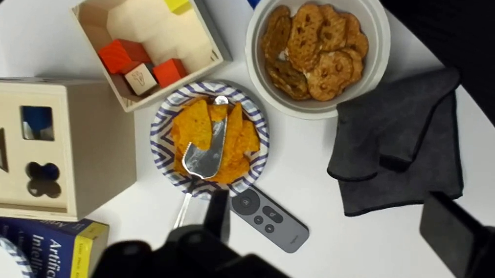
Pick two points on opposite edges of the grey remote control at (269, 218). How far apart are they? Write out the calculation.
Real size ≈ 4.7 cm
Edge pixels: (259, 232), (279, 206)
Apparent size = √((279 − 259)² + (232 − 206)²) = 33 px
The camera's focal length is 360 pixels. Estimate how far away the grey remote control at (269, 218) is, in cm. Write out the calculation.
Distance from the camera = focal length × real size / apparent size = 360 × 4.7 / 33 = 51.3 cm
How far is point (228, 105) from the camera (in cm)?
44.4
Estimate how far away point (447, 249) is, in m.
0.139
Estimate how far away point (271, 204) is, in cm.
48.6
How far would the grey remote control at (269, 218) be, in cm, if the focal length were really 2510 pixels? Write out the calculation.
Distance from the camera = focal length × real size / apparent size = 2510 × 4.7 / 33 = 357.5 cm
